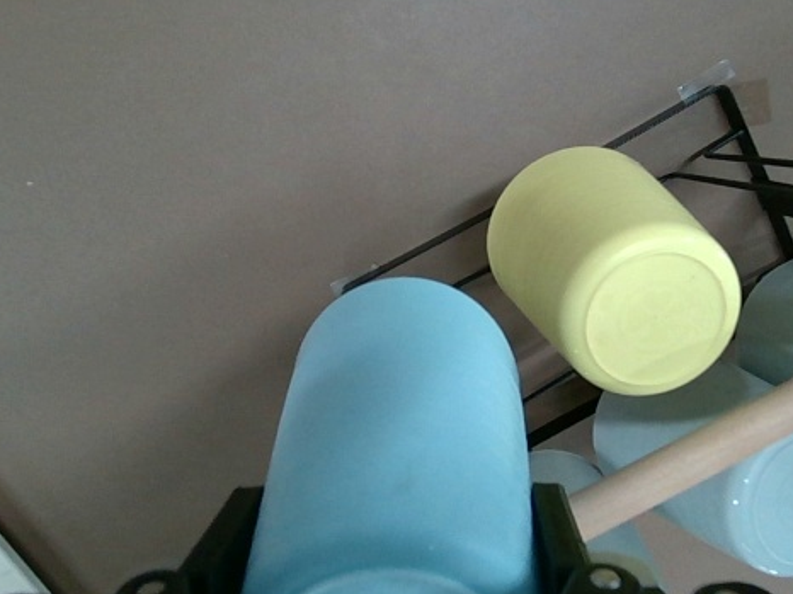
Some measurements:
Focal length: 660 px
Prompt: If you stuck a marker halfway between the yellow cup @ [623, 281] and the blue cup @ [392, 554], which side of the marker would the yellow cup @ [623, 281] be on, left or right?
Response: right

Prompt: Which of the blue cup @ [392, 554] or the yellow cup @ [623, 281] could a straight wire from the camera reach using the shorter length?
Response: the blue cup

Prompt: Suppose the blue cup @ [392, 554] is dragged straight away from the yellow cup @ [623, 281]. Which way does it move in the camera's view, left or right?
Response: left

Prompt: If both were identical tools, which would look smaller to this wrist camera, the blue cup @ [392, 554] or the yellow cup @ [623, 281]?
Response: the yellow cup

